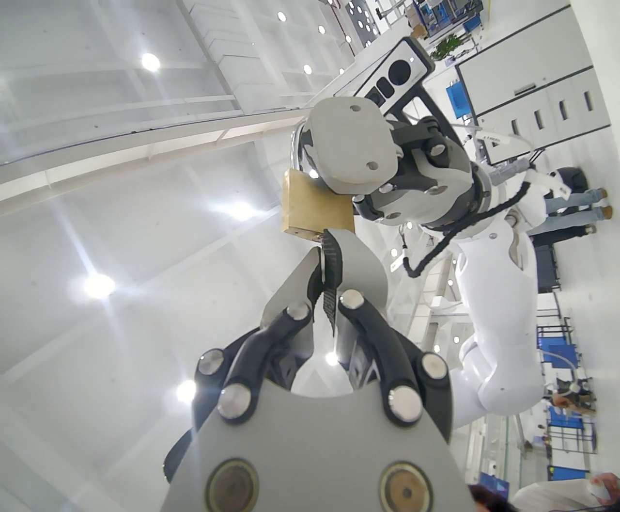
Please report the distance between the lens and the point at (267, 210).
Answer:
369.0 centimetres or so.
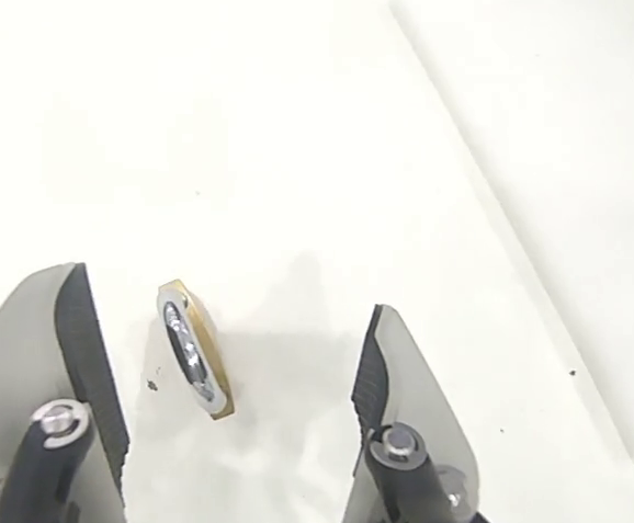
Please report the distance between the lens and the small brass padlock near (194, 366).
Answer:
16.1 centimetres or so.
